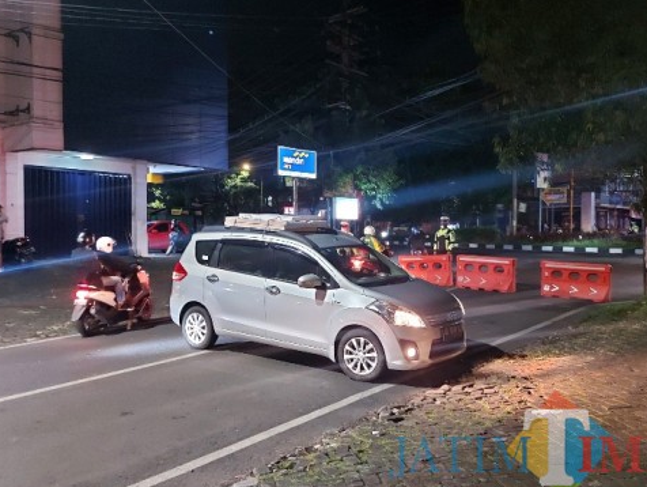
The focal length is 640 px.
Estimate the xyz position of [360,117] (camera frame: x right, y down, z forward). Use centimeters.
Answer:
(190, -636, 3229)

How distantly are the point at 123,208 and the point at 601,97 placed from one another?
18.4 meters

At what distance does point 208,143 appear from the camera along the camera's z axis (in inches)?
995

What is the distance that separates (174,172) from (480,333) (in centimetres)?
2063

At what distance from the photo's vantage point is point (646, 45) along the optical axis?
988 centimetres

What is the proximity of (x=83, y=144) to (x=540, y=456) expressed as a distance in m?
19.0

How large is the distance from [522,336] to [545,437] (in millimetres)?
5202

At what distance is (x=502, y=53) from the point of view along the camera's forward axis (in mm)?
11244

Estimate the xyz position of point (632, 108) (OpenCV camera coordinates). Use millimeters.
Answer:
(5010, -2192, 10250)

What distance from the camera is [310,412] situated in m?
6.20

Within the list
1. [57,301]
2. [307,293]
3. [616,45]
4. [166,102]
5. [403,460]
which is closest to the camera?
[403,460]

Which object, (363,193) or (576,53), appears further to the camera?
(363,193)

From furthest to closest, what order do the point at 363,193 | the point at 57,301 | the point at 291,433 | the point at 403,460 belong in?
the point at 363,193
the point at 57,301
the point at 291,433
the point at 403,460

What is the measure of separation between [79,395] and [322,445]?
3.11 m

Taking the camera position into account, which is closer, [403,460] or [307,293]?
[403,460]

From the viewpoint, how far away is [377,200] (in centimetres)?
3563

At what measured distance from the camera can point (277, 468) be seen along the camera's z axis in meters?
4.67

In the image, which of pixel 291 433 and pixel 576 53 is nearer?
pixel 291 433

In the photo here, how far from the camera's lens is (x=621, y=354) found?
8127 mm

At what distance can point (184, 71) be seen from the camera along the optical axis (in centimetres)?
2435

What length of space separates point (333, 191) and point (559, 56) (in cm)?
2221

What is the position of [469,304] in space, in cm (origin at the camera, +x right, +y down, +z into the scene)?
(316, 130, 1379)

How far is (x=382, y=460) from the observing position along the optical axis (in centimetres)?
473
